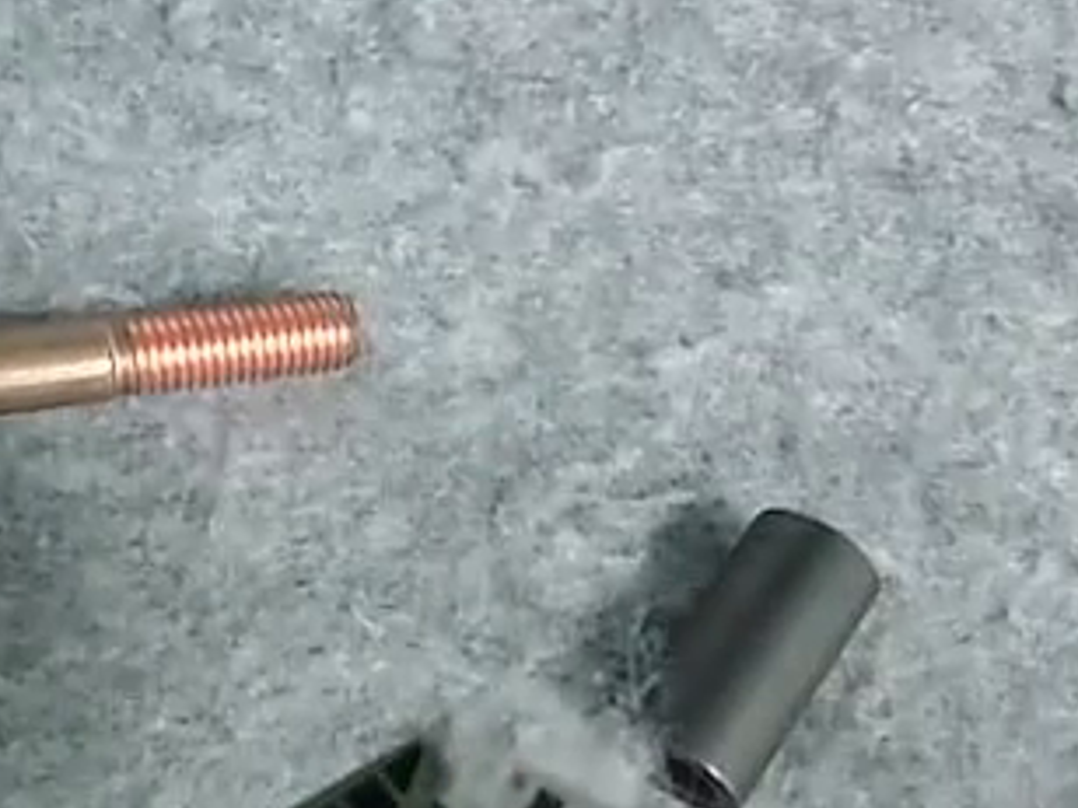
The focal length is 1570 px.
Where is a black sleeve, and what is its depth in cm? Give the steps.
Location: (768, 659)
Edges: (666, 785), (831, 526)
Size in the image = sqrt((831 - 666)^2 + (785 - 526)^2) = 307 px
Actual size ≈ 3.7 cm
Distance = focal length * actual size / size in the image = 1570 * 3.7 / 307 = 18.9 cm
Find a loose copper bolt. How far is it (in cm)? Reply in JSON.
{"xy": [5, 372], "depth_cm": 17.4}
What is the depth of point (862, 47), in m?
0.23
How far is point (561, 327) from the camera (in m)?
0.20
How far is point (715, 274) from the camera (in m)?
0.21
